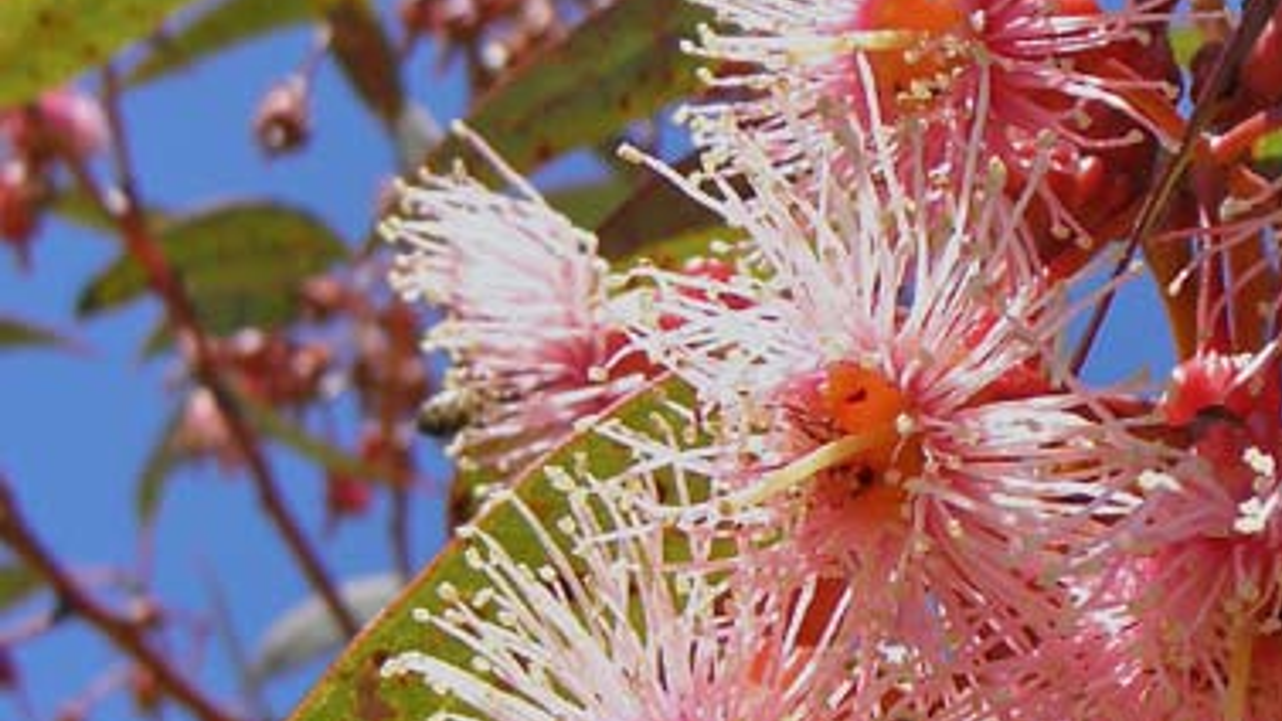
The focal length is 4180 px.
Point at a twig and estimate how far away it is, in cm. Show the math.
Position in the image: (209, 362)
Opposite edges: (107, 76), (351, 634)
Size in pixels = sqrt((351 - 107)**2 + (634 - 76)**2) = 609 px
Actual size ~ 6.7 cm
Distance from the camera = focal length * actual size / size in pixels = 4180 * 6.7 / 609 = 46.0 cm
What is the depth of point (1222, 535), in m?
0.226
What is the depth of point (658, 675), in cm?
24.1
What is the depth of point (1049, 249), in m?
0.237
